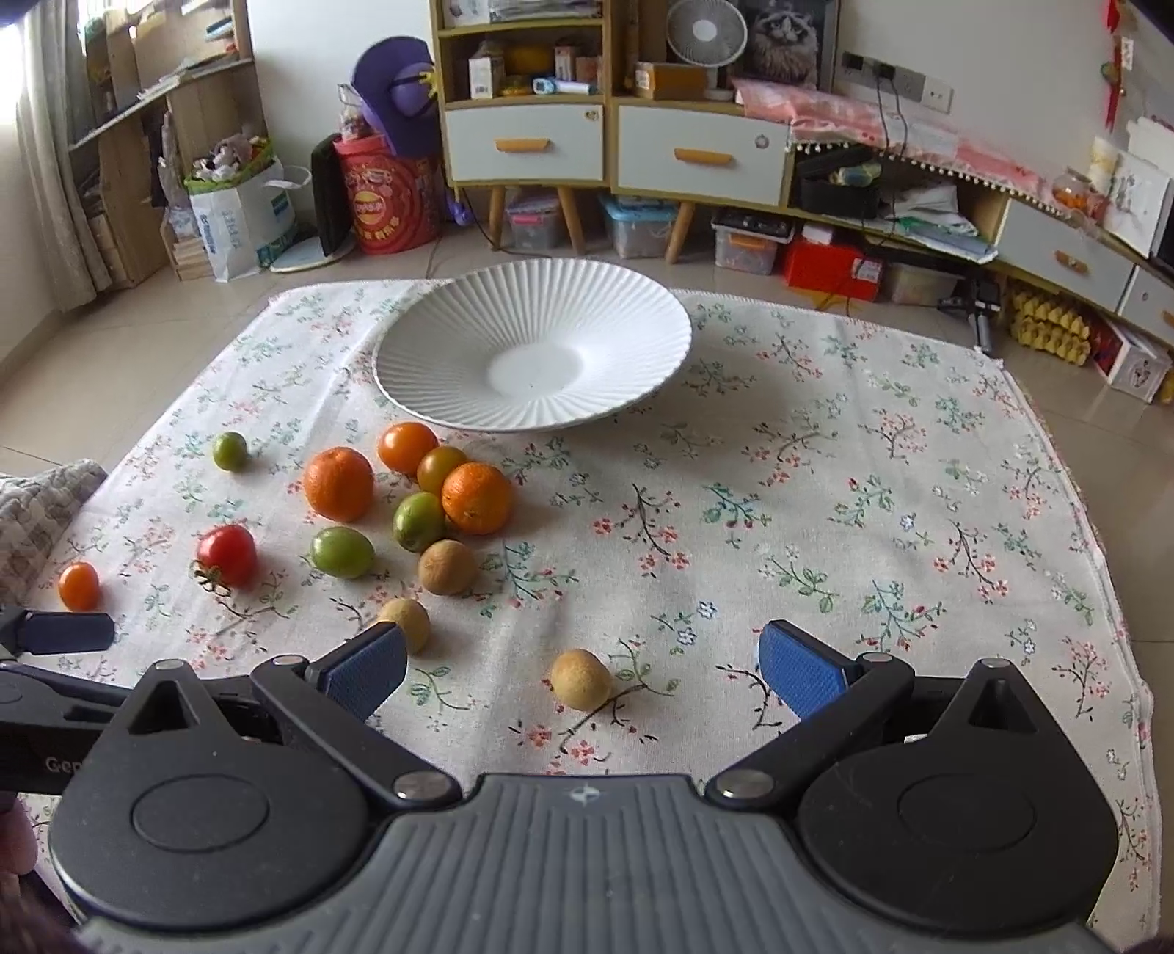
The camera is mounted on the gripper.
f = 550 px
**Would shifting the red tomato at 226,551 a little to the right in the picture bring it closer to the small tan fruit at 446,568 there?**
yes

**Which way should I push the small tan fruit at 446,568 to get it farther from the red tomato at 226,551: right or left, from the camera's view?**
right

